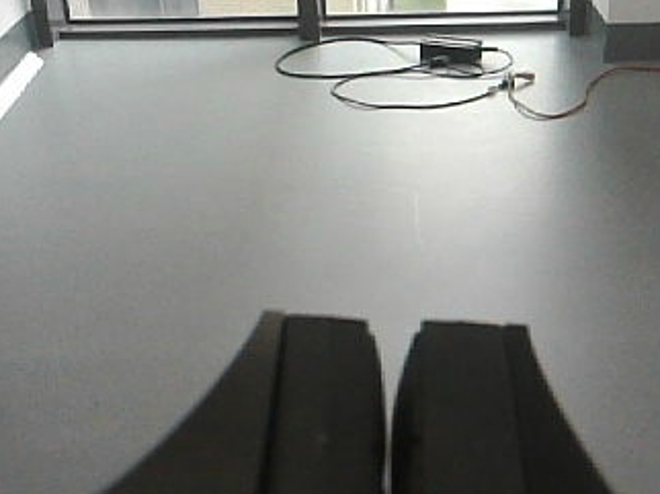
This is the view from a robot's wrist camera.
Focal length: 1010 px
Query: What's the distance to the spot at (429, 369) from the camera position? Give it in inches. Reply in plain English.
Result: The spot at (429, 369) is at a depth of 4.3 in.
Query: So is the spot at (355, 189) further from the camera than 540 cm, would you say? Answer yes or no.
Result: no
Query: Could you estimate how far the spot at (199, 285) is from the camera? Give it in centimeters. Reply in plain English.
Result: From the viewpoint of this photo, the spot at (199, 285) is 186.1 cm away.
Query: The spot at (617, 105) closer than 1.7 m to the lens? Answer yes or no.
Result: no
